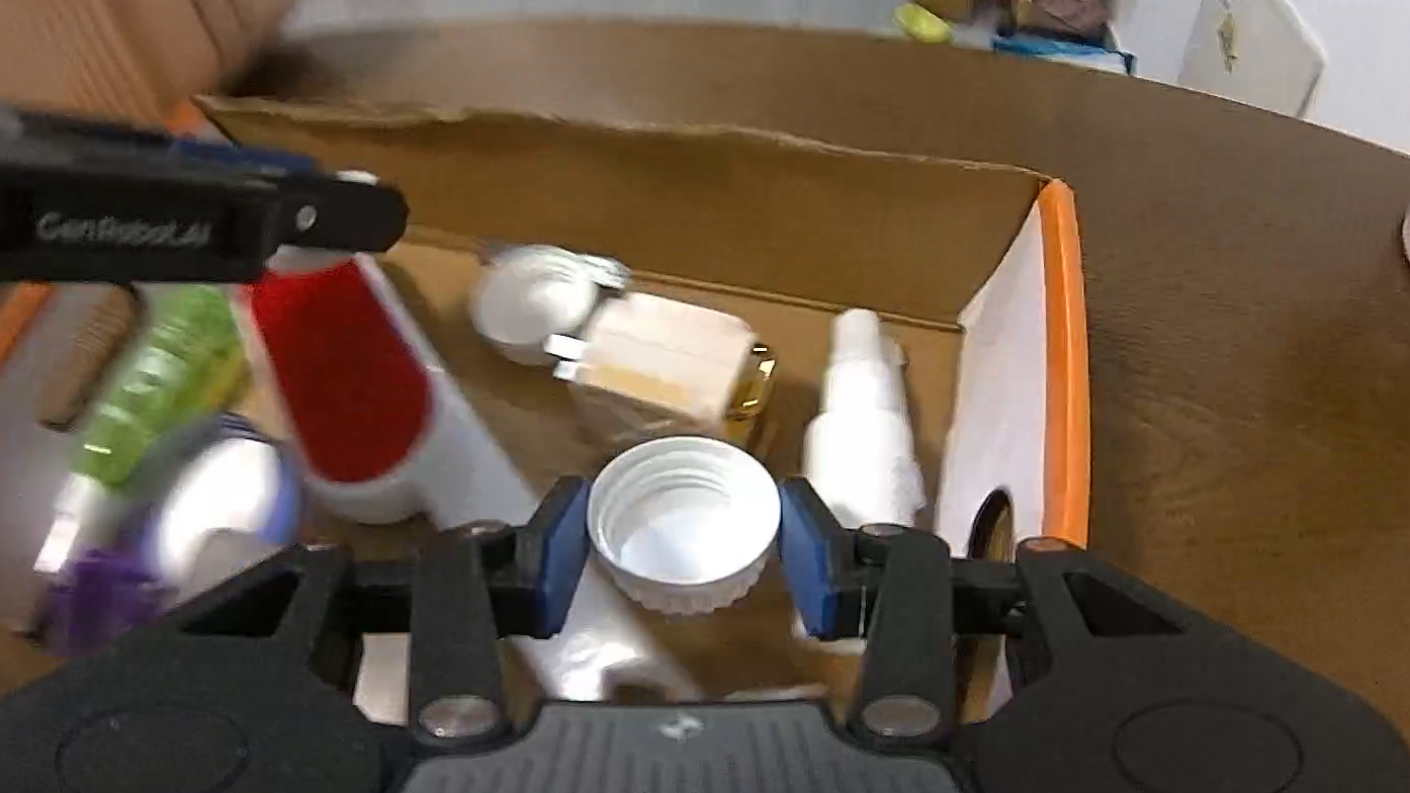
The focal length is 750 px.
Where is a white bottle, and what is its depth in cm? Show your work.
Pixel: (859, 434)
Edge pixels: (806, 430), (908, 412)
Apparent span = √((908 − 806)² + (430 − 412)²) = 104 px
Physical span ≈ 2.8 cm
Distance = focal length × physical span / apparent span = 750 × 2.8 / 104 = 20.2 cm
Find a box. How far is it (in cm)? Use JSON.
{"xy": [1062, 356], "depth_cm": 14.7}
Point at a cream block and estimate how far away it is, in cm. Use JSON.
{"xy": [672, 361], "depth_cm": 19.1}
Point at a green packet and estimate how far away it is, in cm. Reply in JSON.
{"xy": [162, 388], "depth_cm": 22.3}
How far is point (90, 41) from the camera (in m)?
0.30
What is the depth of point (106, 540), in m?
0.20
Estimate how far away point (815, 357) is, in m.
0.23
